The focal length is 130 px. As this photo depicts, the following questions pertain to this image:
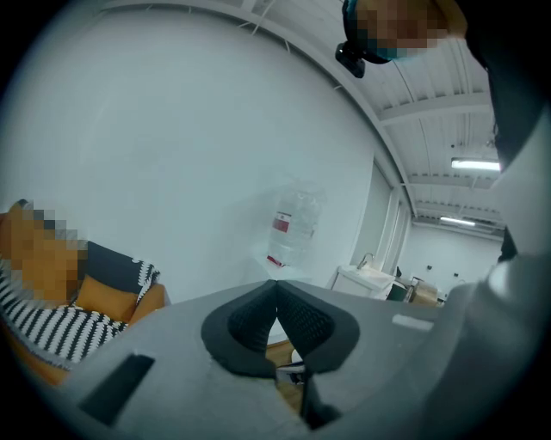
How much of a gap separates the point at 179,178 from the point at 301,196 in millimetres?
694

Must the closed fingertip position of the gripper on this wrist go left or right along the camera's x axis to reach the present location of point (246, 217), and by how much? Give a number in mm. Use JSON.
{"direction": "left", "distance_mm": 194}

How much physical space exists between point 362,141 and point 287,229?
65.32 inches

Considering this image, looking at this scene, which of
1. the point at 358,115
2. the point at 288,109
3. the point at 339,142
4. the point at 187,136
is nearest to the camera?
the point at 187,136

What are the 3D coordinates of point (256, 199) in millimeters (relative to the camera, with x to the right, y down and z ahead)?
(-128, -118, 820)

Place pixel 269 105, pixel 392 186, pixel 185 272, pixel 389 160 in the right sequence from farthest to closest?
pixel 392 186, pixel 389 160, pixel 269 105, pixel 185 272

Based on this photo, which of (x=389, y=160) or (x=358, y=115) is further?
(x=389, y=160)

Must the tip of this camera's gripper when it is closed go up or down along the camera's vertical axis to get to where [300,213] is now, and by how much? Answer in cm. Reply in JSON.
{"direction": "up", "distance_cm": 7.8}

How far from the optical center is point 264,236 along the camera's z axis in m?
0.882

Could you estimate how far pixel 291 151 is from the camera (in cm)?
89.2

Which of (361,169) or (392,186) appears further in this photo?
(392,186)

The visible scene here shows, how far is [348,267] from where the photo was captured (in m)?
1.434

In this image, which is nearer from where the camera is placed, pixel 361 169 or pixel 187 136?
pixel 187 136

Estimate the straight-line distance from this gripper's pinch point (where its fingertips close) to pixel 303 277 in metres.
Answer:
0.683

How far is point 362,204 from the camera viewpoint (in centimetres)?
146.9

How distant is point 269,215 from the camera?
87.4 cm

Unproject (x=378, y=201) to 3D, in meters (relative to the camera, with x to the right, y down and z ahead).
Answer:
(1.965, -0.320, 2.122)

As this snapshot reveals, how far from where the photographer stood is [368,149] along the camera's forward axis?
4.780 feet

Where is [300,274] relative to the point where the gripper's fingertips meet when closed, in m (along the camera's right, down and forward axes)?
(0.133, 0.283, 0.618)

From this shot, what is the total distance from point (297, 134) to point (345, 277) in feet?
4.894

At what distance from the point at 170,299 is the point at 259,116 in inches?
53.72

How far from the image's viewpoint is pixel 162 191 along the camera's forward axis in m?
0.565

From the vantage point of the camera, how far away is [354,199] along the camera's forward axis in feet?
4.470

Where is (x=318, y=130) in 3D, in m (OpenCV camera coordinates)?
(0.368, -0.775, 0.987)

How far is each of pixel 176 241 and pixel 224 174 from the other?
47.8 cm

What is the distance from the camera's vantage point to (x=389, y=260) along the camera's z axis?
9.784 ft

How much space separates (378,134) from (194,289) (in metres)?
3.010
